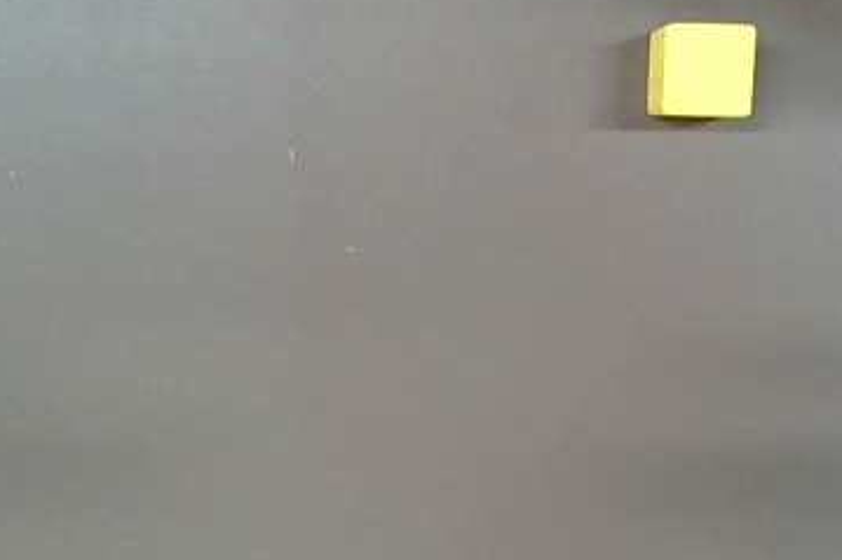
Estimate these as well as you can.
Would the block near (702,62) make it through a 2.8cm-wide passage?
No.
